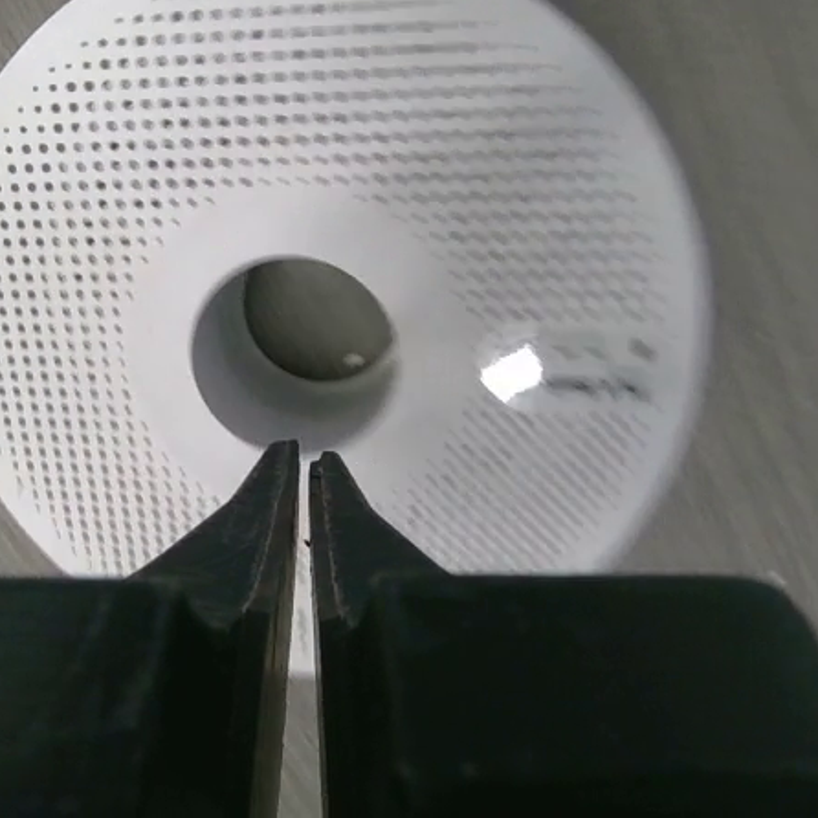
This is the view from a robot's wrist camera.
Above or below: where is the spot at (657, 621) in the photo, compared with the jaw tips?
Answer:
below
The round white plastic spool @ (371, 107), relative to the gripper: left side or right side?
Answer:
right
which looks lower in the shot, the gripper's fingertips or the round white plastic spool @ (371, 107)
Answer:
the gripper's fingertips
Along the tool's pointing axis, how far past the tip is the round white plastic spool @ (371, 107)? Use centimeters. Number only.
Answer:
6.2
